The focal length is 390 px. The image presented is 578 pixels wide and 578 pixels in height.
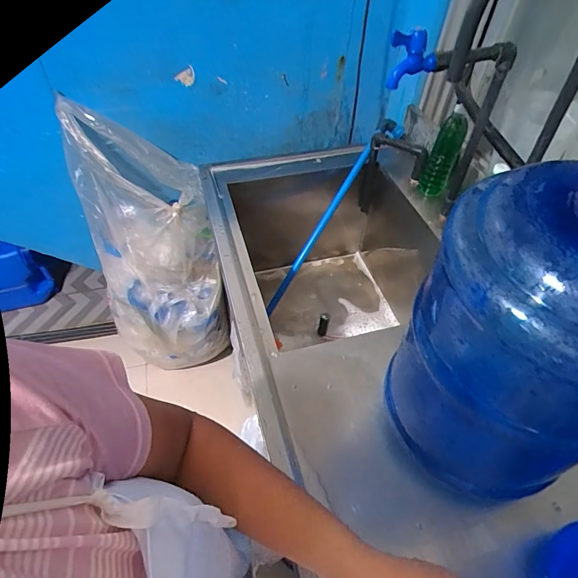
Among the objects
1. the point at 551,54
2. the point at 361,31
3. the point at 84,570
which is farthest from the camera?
the point at 361,31

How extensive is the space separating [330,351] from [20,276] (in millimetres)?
1778

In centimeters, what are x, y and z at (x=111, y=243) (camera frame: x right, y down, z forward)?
(-54.7, -14.0, 120.1)

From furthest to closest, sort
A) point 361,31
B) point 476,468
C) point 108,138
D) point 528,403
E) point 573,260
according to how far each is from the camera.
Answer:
point 108,138 → point 361,31 → point 476,468 → point 528,403 → point 573,260

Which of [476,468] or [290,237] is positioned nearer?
[476,468]

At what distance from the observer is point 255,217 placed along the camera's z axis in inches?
58.59

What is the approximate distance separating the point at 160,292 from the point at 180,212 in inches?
12.07

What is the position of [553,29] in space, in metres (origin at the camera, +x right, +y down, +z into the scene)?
(0.551, -0.541, 0.813)

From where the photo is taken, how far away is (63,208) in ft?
4.232

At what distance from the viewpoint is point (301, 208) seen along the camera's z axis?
4.952ft

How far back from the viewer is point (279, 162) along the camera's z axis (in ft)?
3.597

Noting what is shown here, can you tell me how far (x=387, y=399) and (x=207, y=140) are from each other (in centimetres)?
106.0

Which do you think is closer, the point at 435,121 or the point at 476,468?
the point at 476,468

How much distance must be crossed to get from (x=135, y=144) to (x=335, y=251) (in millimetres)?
710

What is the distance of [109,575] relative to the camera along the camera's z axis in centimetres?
22.3

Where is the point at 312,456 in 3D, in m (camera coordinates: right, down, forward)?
(0.035, 0.247, 0.578)

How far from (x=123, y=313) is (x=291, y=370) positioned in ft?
2.908

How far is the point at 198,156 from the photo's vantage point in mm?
1261

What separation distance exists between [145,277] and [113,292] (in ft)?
0.479

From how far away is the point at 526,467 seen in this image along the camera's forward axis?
43.8cm

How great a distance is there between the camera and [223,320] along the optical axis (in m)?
1.416

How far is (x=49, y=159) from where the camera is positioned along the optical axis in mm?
1183

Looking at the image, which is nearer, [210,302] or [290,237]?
[210,302]
